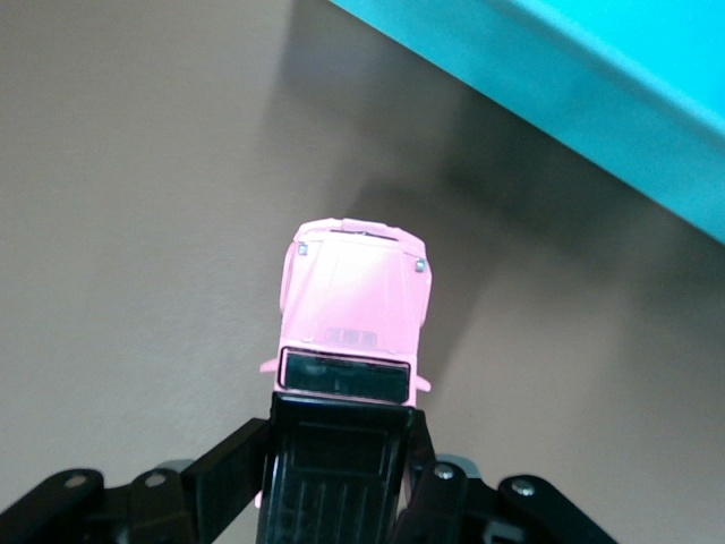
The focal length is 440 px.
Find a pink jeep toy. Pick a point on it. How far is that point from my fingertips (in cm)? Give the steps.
Where the fingertips would meet: pixel (336, 433), depth ~ 16.4 cm
Pink jeep toy: pixel (356, 280), depth ~ 13.8 cm
Forward = object depth - fingertip depth = 13.8 - 16.4 = -2.6 cm
Right of the fingertips ~ 0.8 cm
Down from the fingertips ~ -5.8 cm
Straight-line distance = sqrt(forward**2 + right**2 + down**2) = sqrt((-2.6)**2 + 0.8**2 + (-5.8)**2) = 6.4 cm
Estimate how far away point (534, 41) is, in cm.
14.2
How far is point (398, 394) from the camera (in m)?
0.136
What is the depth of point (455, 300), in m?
0.215
